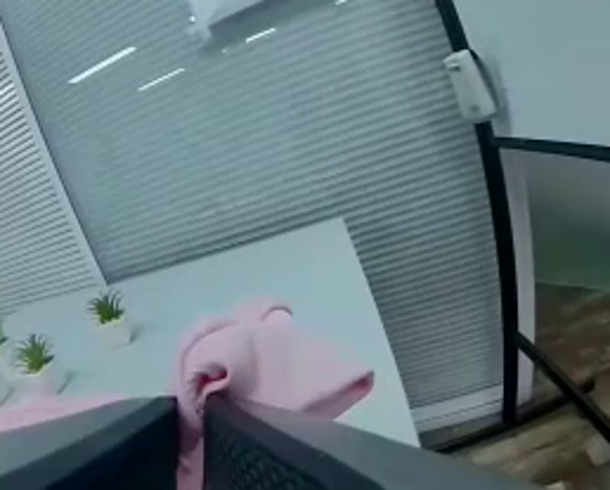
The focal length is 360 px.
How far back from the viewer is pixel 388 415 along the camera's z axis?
0.902ft

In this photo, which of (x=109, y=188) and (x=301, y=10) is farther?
(x=109, y=188)

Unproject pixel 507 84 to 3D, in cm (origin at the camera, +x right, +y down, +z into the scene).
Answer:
(34.0, -25.0, 55.1)

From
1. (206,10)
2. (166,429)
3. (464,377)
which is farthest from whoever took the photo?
(464,377)

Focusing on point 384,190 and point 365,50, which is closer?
point 365,50

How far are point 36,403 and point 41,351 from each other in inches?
2.95

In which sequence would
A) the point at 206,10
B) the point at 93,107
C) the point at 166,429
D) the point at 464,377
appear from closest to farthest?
the point at 166,429
the point at 206,10
the point at 93,107
the point at 464,377

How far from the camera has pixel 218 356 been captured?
0.369 feet

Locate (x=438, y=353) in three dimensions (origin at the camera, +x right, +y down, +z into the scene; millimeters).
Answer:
(381, 301, 1015)

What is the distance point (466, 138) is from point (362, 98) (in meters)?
0.261

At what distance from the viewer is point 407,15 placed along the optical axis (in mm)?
733

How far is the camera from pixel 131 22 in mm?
700

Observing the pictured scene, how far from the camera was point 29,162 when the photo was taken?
31.32 inches

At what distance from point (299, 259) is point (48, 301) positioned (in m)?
0.800

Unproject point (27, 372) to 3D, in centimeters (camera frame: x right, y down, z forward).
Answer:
(-38.0, 19.2, 39.1)

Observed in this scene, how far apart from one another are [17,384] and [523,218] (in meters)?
1.122

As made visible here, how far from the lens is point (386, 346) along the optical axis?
35.4cm

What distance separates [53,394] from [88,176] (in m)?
0.634

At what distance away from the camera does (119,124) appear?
0.782 m

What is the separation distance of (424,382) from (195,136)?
0.931 metres

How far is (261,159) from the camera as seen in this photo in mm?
827

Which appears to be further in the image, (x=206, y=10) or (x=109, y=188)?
(x=109, y=188)

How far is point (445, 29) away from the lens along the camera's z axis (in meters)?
0.615
